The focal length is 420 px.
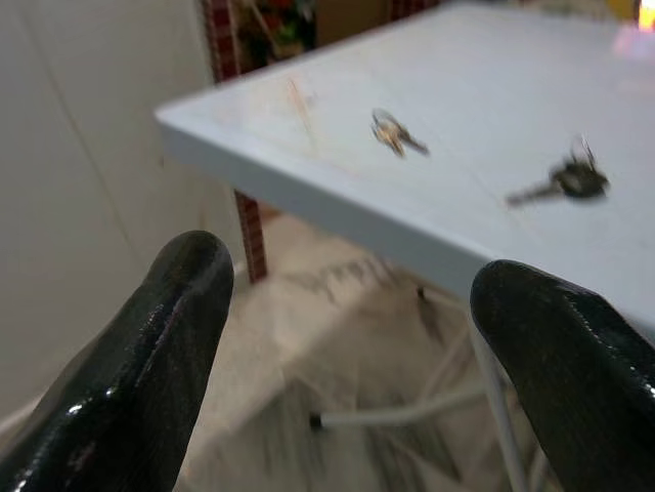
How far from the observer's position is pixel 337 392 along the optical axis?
986 mm

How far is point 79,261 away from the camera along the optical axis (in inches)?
33.53

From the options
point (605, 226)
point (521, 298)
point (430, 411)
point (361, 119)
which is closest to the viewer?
point (521, 298)

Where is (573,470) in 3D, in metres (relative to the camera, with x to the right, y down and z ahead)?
(0.040, 0.038, 0.069)

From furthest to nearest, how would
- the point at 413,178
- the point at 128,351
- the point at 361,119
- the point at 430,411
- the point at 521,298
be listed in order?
the point at 430,411 > the point at 361,119 > the point at 413,178 > the point at 521,298 > the point at 128,351

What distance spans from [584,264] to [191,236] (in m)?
0.244

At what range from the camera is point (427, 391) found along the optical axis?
97.5cm

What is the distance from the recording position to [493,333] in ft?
0.321

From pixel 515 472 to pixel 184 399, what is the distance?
736 mm

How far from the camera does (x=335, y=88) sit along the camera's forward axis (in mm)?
494

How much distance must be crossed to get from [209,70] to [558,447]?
0.963 m

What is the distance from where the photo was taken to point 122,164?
0.844 metres

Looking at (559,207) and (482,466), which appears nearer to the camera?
(559,207)

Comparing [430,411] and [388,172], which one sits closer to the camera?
[388,172]

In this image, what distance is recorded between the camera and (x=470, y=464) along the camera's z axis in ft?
2.795

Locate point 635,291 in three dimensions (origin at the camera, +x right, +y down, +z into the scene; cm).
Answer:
(17.2, 2.8, 23.4)

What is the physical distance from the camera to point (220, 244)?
0.323 feet

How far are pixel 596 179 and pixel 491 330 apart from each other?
0.268m

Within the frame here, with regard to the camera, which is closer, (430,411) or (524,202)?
(524,202)

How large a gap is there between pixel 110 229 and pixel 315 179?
2.307 ft

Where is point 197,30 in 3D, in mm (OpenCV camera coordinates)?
(-272, -434, 851)

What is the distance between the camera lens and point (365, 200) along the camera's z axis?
309 mm

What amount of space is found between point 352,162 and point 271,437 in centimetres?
75.5
